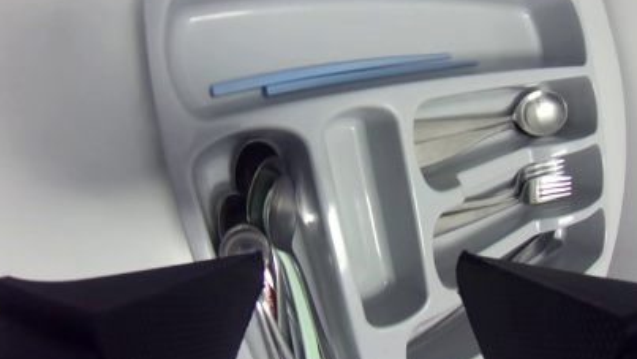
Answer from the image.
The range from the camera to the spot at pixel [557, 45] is 27.9 cm.
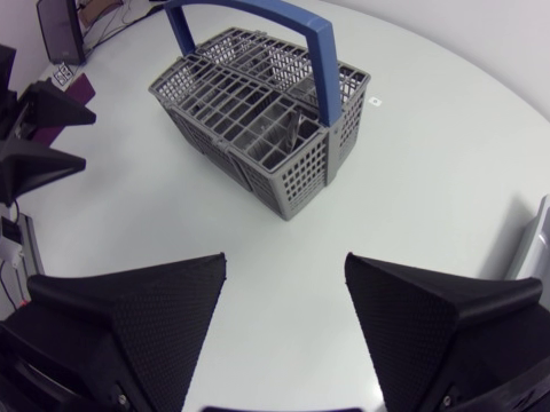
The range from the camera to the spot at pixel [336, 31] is 44.0 cm.
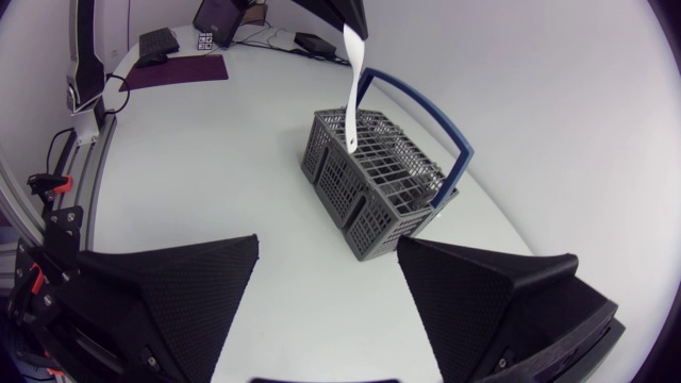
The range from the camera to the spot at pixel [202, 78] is 59.9 cm.
